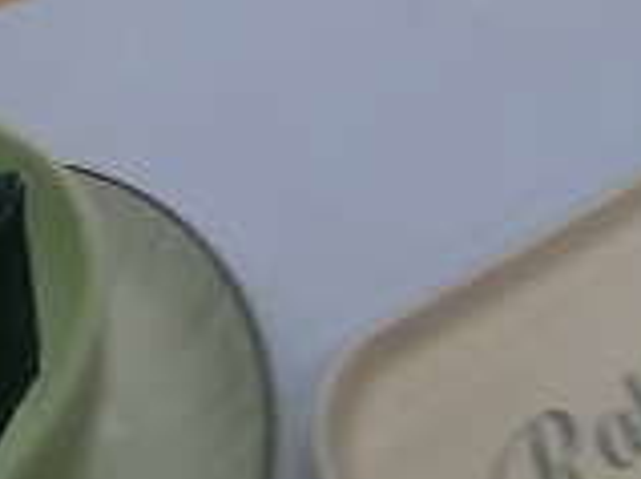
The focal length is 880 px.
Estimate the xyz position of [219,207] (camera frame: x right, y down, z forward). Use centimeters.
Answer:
(-3.0, -1.0, 26.4)

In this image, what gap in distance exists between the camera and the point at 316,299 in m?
0.237

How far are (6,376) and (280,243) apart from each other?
0.165 metres

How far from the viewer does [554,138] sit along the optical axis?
276 millimetres

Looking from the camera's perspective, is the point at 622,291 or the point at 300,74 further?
the point at 300,74

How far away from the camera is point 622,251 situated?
239 millimetres

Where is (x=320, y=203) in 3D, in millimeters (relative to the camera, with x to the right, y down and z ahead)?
(0, -11, 263)

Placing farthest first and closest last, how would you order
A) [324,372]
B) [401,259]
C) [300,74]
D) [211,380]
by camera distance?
[300,74], [401,259], [324,372], [211,380]

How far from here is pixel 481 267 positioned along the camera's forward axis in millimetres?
225

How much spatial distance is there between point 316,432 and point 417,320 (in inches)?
1.57

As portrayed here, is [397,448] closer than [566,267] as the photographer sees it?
Yes

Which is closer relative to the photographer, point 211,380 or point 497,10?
point 211,380

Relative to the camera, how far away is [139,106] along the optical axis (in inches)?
11.76

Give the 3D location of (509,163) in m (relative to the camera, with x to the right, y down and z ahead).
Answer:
(0.059, -0.024, 0.269)

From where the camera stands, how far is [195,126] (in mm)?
290

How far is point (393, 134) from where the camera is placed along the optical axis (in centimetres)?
28.2

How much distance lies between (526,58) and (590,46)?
2.5 cm

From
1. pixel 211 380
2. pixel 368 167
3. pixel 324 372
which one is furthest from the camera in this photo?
pixel 368 167

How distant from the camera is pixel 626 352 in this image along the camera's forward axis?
0.713 feet

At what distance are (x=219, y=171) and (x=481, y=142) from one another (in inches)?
3.28

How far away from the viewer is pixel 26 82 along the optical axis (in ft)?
1.019

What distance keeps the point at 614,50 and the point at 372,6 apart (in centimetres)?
9.2

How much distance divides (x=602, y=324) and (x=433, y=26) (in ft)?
0.473
